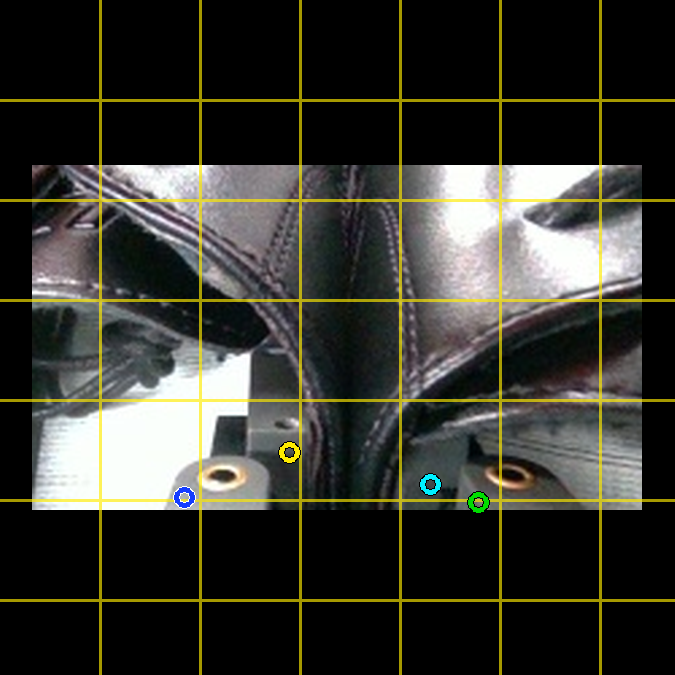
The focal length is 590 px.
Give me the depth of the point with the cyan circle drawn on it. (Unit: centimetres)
8.2 centimeters.

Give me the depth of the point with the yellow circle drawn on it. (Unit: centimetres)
8.2 centimeters.

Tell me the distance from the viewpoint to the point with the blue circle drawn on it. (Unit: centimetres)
7.1 centimeters.

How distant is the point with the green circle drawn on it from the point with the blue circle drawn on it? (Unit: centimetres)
3.6 centimeters.

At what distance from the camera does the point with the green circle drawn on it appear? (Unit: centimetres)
7.3 centimeters.

